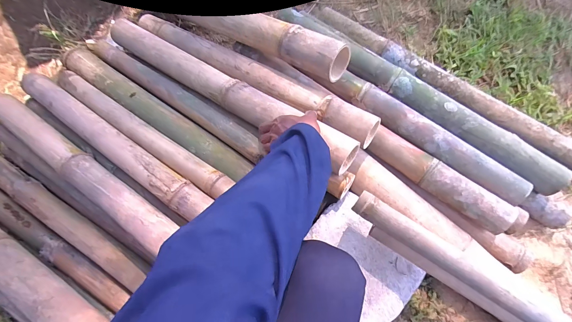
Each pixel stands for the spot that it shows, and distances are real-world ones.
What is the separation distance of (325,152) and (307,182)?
91mm

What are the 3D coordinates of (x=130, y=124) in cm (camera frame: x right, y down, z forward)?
(-32.2, -7.6, 57.2)

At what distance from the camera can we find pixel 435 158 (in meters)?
0.548

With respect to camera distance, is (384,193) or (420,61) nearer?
(384,193)

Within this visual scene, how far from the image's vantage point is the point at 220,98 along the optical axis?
1.901ft

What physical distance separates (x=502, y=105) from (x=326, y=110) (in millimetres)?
406

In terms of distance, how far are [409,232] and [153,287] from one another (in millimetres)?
379

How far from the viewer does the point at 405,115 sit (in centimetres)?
57.1

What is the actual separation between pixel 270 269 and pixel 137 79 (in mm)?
595

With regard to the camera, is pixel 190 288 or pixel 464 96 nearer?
pixel 190 288

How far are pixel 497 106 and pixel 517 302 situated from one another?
414mm

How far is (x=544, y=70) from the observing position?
0.695 metres

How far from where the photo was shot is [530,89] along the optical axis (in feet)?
2.238

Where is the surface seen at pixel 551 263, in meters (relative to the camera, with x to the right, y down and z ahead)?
(0.532, 0.206, 0.554)

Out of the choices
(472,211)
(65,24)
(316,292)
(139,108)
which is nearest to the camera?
(316,292)

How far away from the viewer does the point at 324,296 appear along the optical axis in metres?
0.308

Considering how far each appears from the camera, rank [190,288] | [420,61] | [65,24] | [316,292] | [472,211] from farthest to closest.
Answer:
[65,24], [420,61], [472,211], [316,292], [190,288]

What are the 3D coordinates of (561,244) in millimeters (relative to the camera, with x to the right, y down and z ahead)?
(564, 171, 567)

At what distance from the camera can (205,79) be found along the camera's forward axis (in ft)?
1.936

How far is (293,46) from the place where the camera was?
0.544m

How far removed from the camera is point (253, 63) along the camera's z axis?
1.992 ft

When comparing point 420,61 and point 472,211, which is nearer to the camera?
point 472,211

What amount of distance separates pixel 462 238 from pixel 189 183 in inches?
20.63
